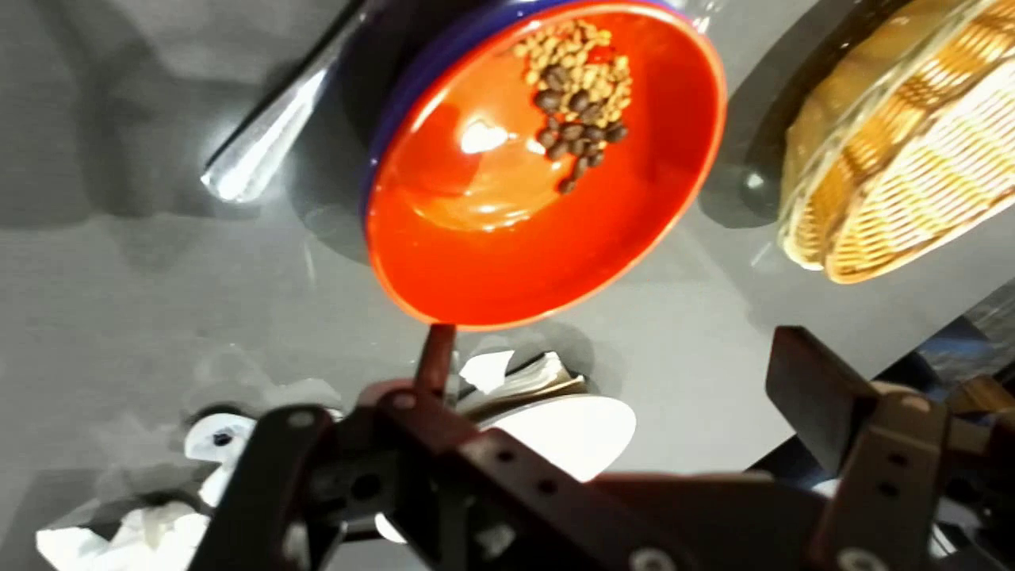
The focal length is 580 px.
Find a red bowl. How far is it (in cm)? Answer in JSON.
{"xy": [495, 251], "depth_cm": 25.5}
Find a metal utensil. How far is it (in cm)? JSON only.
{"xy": [244, 163], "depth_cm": 20.7}
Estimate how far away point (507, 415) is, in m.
0.37
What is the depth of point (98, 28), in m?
0.16
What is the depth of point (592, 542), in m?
0.07
